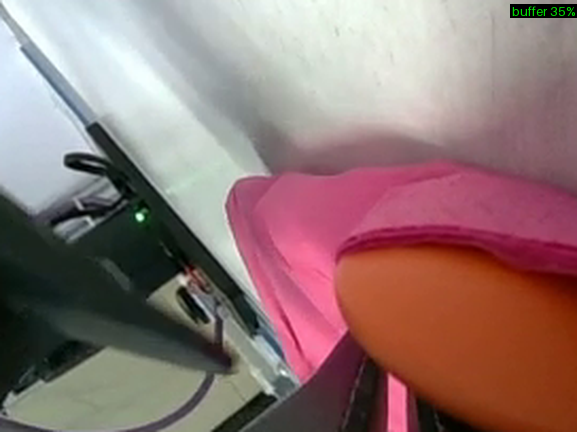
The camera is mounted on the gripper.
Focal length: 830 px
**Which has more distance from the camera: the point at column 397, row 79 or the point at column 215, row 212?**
point at column 215, row 212

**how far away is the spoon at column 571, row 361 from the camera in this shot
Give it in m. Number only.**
0.079

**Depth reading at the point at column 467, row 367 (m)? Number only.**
0.083

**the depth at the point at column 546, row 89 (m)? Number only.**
0.086

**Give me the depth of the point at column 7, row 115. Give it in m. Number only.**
0.854

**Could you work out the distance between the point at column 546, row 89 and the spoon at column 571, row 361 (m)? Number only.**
0.029

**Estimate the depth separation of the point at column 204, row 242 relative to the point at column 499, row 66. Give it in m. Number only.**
0.381

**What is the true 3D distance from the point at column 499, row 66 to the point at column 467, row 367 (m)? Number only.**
0.034

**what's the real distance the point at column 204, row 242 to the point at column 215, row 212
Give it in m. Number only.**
0.099

